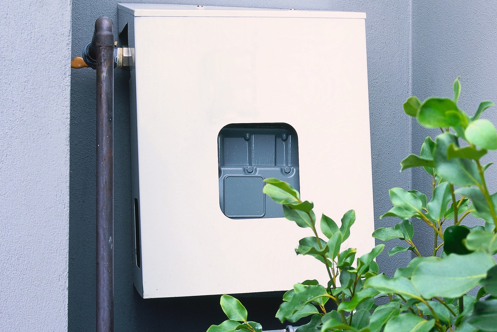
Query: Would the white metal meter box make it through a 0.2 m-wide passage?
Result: No.
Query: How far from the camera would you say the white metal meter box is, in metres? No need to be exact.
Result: Around 1.9 m.
